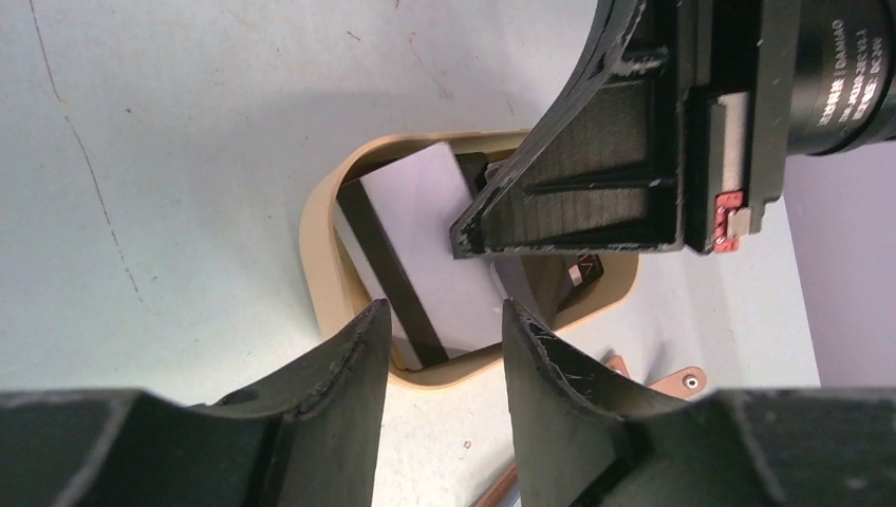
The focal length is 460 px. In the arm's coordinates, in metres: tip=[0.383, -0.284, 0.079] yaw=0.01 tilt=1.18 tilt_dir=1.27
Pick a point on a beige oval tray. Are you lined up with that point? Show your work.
Beige oval tray: at (340, 298)
Spot straight below the gripper: (355, 319)
Offset right in the picture ≈ -0.025 m
Offset up in the picture ≈ 0.004 m
Picture right, in the arm's axes = (cos(yaw), sin(yaw)) = (cos(0.01), sin(0.01)) = (1.000, 0.010)
Picture up, in the arm's axes = (-sin(yaw), cos(yaw)) = (-0.010, 1.000)
Move = offset right · picture right + offset up · picture up = -0.025 · (1.000, 0.010) + 0.004 · (-0.010, 1.000) = (-0.025, 0.004) m
Target = tip + move = (0.383, -0.284) + (-0.025, 0.004) = (0.358, -0.280) m
Distance to move = √((-0.025)² + 0.004²) = 0.025 m
Lined up (within 0.02 m)? 0.025 ≥ 0.02, so no
